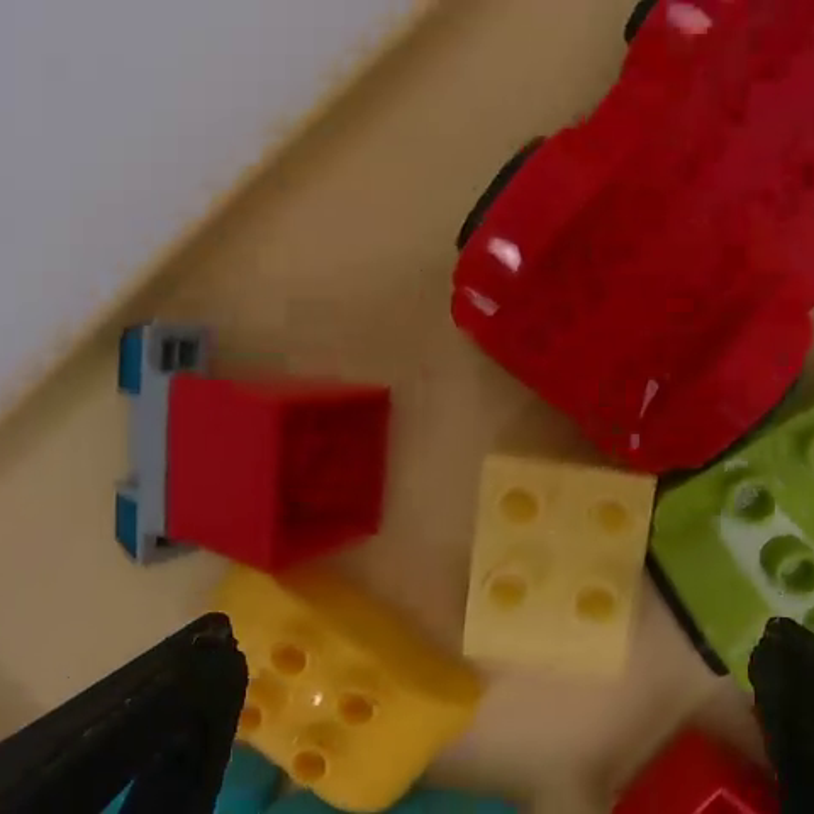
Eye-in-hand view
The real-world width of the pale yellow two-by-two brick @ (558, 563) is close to 0.032 meters.
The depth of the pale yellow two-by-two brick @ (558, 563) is 0.128 meters.
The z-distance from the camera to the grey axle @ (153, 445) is 0.134 meters.
